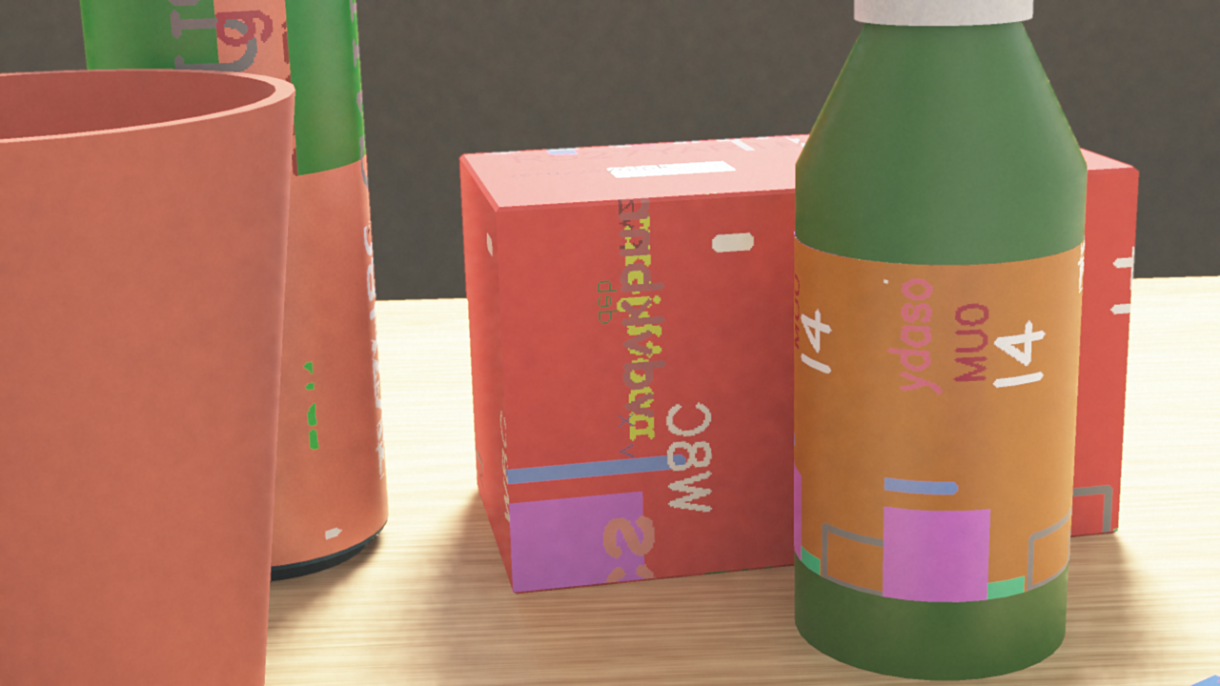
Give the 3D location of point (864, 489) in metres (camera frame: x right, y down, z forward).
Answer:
(0.044, 0.025, 0.299)

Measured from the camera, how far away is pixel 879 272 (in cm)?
28.7

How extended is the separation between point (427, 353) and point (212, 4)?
208 mm

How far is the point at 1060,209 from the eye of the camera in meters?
0.287

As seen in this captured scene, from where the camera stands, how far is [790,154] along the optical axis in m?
0.370

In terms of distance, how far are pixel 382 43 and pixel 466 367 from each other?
1.019ft

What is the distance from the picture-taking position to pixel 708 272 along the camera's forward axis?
1.094 ft

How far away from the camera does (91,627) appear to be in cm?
26.5

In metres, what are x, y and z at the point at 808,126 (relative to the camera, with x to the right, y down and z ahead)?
(0.090, -0.098, 0.783)

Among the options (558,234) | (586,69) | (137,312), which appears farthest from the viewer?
(586,69)

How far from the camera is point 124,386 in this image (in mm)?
254

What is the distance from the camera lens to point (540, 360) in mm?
332

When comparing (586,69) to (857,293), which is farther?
(586,69)

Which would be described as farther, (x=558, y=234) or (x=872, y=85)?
(x=558, y=234)

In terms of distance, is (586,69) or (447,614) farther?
(586,69)

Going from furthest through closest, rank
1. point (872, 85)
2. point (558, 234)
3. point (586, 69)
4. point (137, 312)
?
point (586, 69), point (558, 234), point (872, 85), point (137, 312)

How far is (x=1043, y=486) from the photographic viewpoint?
29.9 cm

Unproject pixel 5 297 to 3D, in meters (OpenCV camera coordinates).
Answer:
(-0.084, -0.006, 0.242)

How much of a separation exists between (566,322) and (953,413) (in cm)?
7.9

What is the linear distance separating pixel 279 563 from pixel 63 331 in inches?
4.44

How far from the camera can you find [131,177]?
0.244m

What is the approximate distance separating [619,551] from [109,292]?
5.17 inches

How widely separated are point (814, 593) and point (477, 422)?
0.345 ft
